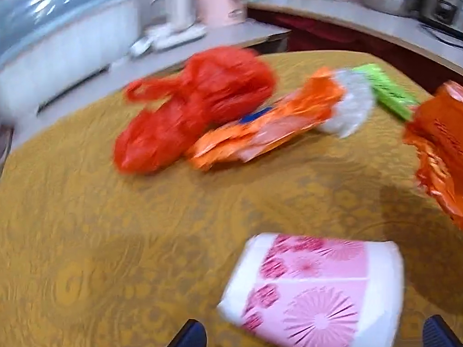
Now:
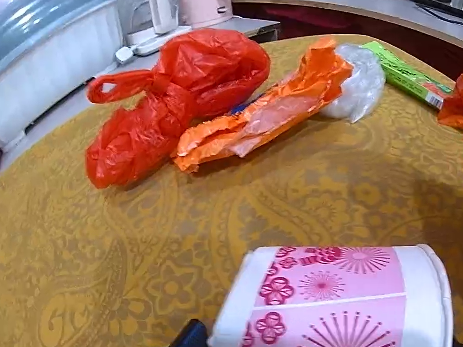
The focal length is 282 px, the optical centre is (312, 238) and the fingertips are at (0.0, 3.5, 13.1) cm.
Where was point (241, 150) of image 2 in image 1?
[247, 155]
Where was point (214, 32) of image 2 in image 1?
[232, 52]
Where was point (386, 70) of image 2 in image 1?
[378, 93]
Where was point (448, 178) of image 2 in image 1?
[418, 191]
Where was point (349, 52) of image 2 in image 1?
[345, 77]
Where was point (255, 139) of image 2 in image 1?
[260, 147]
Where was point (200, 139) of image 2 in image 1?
[215, 143]
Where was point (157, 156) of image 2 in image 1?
[175, 153]
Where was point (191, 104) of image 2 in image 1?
[207, 111]
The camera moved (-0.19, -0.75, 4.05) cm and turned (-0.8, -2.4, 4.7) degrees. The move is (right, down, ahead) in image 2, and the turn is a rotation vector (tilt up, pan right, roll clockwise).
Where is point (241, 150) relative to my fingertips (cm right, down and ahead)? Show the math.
In image 1: (247, 155)
Lens distortion: too large to triangulate
Depth ≈ 15.6 cm
Right of the camera ≈ -4.2 cm
Down from the camera ≈ -5.2 cm
Offset = (right, down, depth) − fingertips = (-4.2, -5.2, 15.6) − (0.0, 3.5, 13.1) = (-4.2, -8.7, 2.5) cm
Would the fingertips close on that exact spot? no
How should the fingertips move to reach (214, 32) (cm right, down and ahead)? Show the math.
In image 1: (232, 52)
Lens distortion: too large to triangulate
Depth ≈ 14.9 cm
Right of the camera ≈ -6.8 cm
Down from the camera ≈ -14.4 cm
Offset = (right, down, depth) − fingertips = (-6.8, -14.4, 14.9) − (0.0, 3.5, 13.1) = (-6.8, -17.9, 1.8) cm
Would the fingertips close on that exact spot? no
